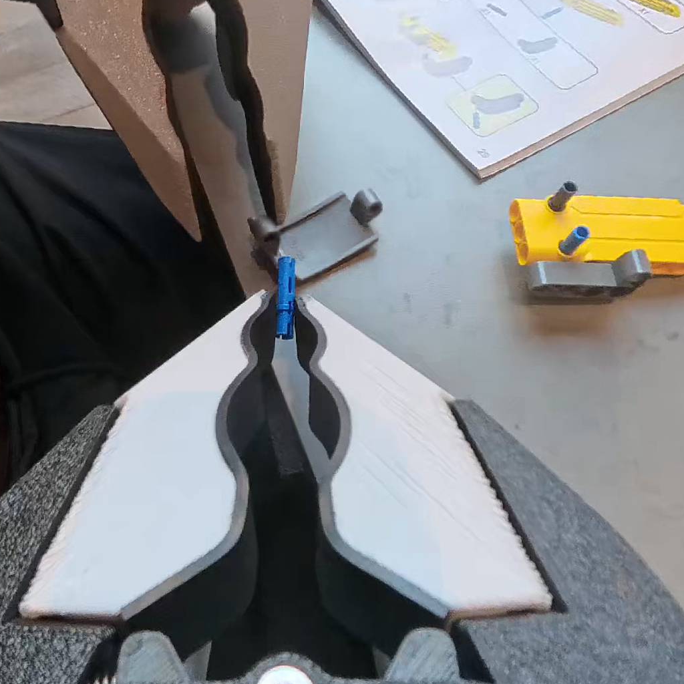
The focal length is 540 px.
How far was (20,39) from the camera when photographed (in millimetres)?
1203

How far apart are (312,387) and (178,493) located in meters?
0.038

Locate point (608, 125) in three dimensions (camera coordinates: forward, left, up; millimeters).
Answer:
(214, -97, 80)

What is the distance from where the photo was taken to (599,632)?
64 millimetres

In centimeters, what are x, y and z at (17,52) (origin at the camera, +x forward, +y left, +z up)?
(118.5, 75.4, 66.4)

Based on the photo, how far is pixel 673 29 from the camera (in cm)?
23.3

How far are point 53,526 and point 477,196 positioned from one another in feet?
0.574

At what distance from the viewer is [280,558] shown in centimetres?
15.5

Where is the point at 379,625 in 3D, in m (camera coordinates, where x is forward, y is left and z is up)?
(0.071, -0.004, -0.038)

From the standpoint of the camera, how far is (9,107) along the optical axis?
1.116 m

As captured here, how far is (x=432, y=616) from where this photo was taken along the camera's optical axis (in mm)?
64

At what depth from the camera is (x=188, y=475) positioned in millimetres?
79

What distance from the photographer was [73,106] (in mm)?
1117

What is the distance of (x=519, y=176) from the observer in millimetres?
205
